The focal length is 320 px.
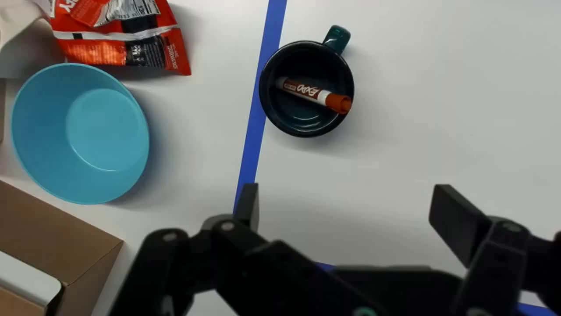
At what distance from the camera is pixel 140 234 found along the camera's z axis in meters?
0.491

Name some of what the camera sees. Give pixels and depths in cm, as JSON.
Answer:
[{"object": "dark teal mug", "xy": [281, 116], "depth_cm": 36.7}, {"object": "red snack bag", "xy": [118, 39], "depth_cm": 39.1}, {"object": "reddish-brown marker", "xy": [306, 91], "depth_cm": 36.7}, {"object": "light blue bowl", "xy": [83, 131], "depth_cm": 45.6}]

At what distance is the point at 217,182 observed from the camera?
46.7 centimetres

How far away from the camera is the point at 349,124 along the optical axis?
0.441 metres

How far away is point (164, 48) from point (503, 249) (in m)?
0.406

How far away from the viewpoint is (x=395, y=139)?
0.443 m

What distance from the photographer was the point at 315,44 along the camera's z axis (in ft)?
1.105

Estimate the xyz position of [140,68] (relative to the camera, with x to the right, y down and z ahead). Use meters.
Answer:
(-0.193, -0.124, 0.439)

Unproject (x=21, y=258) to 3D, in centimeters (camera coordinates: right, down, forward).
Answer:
(-30.1, 11.4, 37.1)

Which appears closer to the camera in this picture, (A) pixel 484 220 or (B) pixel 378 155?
(A) pixel 484 220

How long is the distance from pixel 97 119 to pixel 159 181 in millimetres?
120

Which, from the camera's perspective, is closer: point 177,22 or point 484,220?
point 484,220

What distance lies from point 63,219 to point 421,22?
56.6 cm

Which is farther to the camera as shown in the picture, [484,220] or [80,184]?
[80,184]

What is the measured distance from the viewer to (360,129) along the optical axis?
1.450 feet

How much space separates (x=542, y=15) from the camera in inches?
15.74

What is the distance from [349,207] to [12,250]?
42.5cm

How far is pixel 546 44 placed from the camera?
407mm
